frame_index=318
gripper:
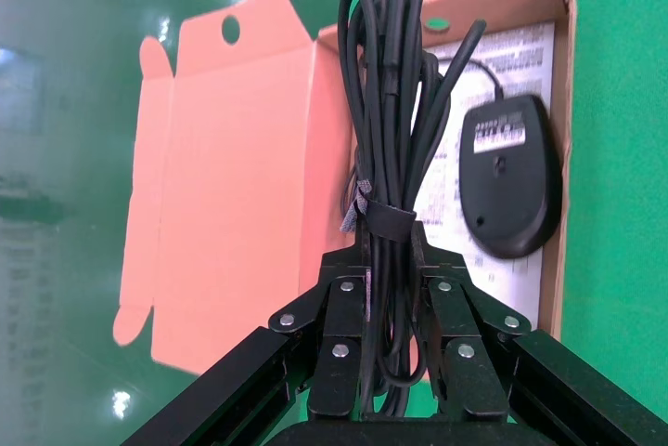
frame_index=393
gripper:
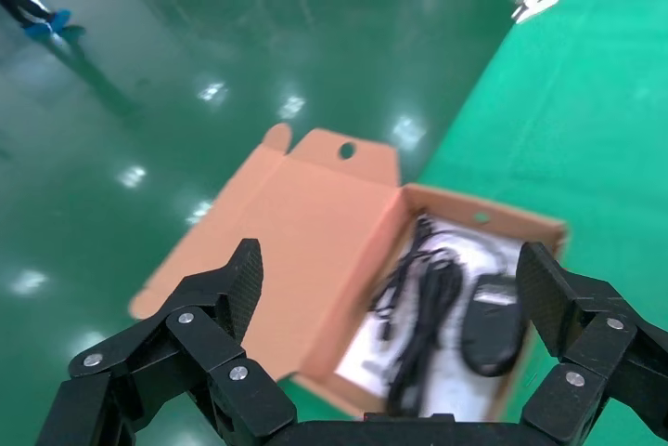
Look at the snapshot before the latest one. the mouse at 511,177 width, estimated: 0.057 m.
